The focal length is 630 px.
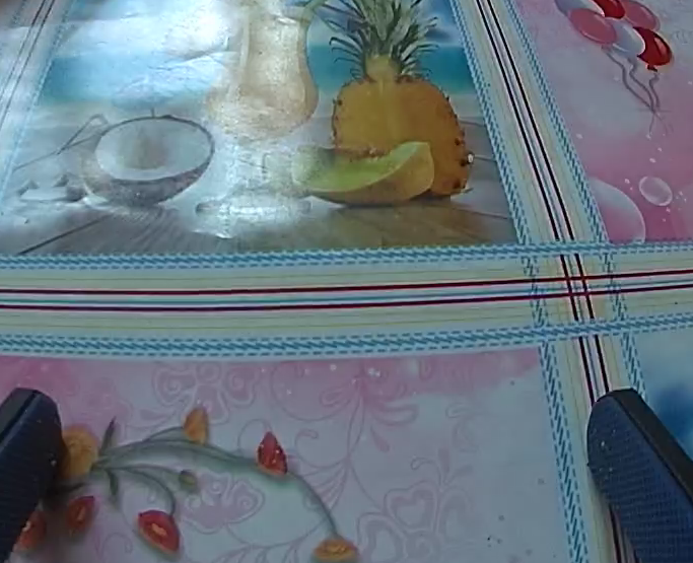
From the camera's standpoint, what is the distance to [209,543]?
0.339 feet

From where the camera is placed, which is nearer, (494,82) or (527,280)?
(527,280)

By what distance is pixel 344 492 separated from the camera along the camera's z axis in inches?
4.31

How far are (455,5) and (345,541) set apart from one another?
0.526 feet

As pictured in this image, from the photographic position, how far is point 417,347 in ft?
0.409

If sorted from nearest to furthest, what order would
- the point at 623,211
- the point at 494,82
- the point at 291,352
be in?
1. the point at 291,352
2. the point at 623,211
3. the point at 494,82

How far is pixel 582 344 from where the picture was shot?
126 mm

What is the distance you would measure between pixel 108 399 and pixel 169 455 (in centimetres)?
1.7

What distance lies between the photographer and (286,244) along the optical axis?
0.135m

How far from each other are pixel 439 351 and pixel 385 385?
1.4 centimetres

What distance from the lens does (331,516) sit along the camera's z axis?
0.107 m

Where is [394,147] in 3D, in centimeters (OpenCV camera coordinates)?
(1.2, -3.3, 15.1)

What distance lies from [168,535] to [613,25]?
19.7cm

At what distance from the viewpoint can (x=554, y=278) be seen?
0.133 m

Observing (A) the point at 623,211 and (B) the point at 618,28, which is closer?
(A) the point at 623,211

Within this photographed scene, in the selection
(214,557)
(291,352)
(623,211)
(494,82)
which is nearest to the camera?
(214,557)

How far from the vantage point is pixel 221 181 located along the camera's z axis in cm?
14.3

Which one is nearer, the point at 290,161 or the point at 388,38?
the point at 290,161

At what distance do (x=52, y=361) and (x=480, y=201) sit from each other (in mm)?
102

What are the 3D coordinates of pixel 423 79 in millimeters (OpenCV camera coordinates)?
(22, -55, 165)

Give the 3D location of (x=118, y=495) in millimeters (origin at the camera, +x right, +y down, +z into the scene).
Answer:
(-42, 41, 106)

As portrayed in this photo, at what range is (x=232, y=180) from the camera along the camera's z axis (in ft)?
0.473

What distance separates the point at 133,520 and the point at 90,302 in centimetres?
4.8
